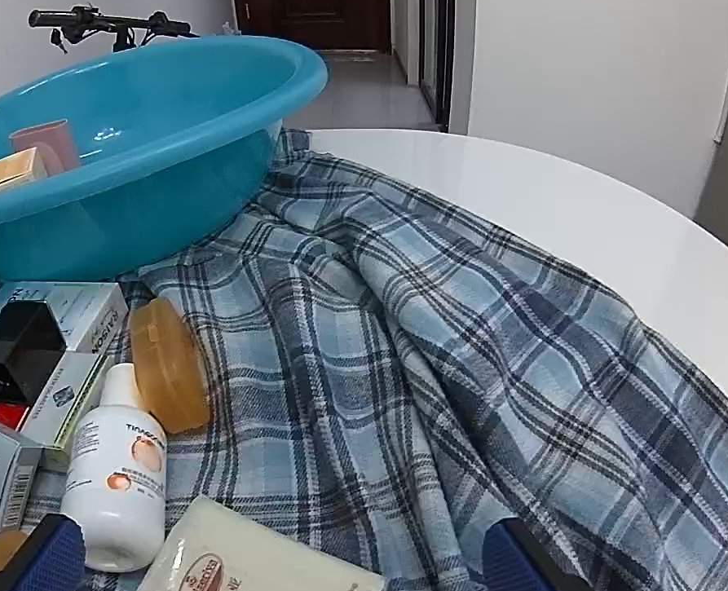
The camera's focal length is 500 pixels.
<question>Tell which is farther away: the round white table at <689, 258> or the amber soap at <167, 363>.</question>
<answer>The round white table, I'd say.</answer>
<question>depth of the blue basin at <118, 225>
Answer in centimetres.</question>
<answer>It's roughly 24.6 cm from the lens.</answer>
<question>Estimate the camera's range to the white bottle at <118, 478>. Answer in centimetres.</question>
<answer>14.5 cm, roughly.</answer>
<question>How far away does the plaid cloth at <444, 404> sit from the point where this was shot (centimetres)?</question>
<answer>Around 19.0 cm.</answer>
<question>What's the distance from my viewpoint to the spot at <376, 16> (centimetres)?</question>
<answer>About 356.6 cm from the camera.</answer>
